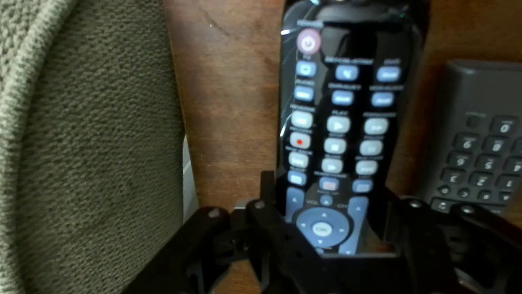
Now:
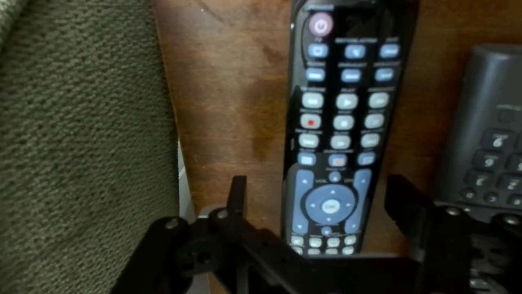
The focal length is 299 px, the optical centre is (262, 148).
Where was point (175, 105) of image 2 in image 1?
[184, 109]
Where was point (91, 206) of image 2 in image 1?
[112, 198]
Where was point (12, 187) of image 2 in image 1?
[50, 178]
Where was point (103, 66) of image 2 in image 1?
[124, 74]
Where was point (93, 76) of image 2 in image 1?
[115, 84]
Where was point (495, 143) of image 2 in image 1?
[465, 145]
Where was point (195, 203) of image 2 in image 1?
[201, 198]
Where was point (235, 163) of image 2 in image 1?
[238, 162]
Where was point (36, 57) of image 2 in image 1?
[70, 68]
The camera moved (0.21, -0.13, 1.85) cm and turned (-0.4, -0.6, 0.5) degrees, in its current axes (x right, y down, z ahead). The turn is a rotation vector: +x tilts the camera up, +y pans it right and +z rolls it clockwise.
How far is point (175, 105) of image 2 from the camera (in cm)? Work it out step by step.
Same point in image 1: (184, 109)
Lens distortion: small
Corrected for the turn = (184, 109) rotated by (0.4, 0.6, -0.5) degrees = (187, 108)
Parallax in x = 187 - 175 = 12 px
Pixels from centre = 187 - 262 = -75 px
Depth = (focal length * move right - pixels from centre * move ahead) / parallax = (299 * 0.21 - (-75) * 1.85) / 12 = (62.79 - (-138.75)) / 12 = 201.54 / 12 = 16.8 cm
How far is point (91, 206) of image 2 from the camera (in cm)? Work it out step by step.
Same point in image 1: (112, 198)
Lens distortion: small
Corrected for the turn = (112, 198) rotated by (0.4, 0.6, -0.5) degrees = (116, 197)
Parallax in x = 116 - 91 = 25 px
Pixels from centre = 116 - 262 = -146 px
Depth = (focal length * move right - pixels from centre * move ahead) / parallax = (299 * 0.21 - (-146) * 1.85) / 25 = (62.79 - (-270.1)) / 25 = 332.89 / 25 = 13.3 cm
